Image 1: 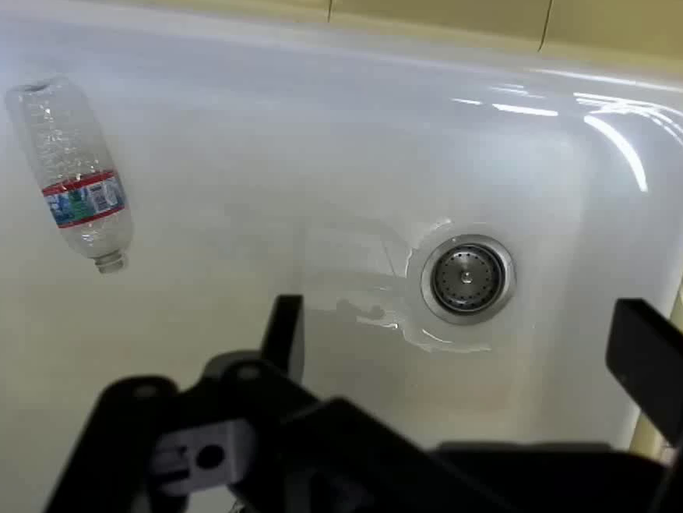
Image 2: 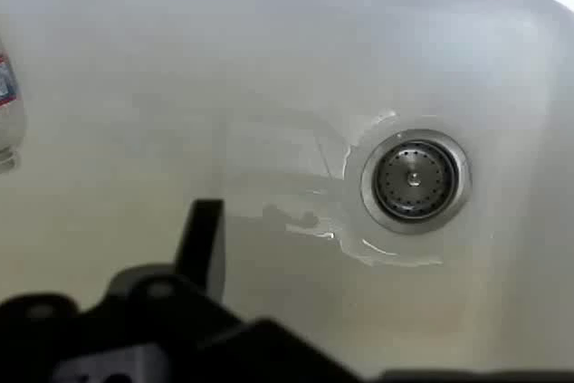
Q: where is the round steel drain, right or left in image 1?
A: right
